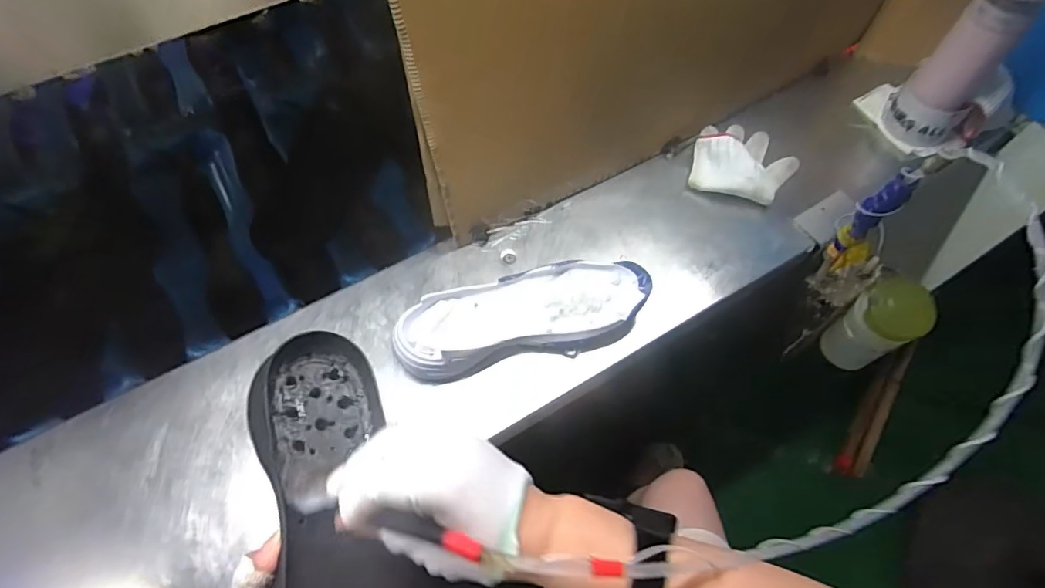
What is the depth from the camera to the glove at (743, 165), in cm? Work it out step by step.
Edge pixels: (693, 146), (797, 170)
Actual size across the line of sight ≈ 13.6 cm
Size in the image = √((797 − 693)² + (170 − 146)²) = 107 px
Focal length ≈ 530 px
Distance = focal length × actual size ÷ size in the image = 530 × 13.6 ÷ 107 = 67.4 cm
